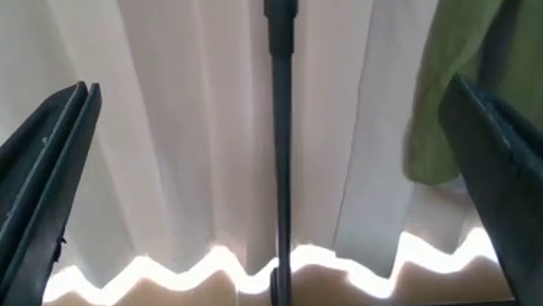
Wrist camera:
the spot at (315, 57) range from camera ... 0.723 metres
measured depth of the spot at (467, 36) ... 0.676 metres
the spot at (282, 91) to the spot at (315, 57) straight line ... 0.211 metres
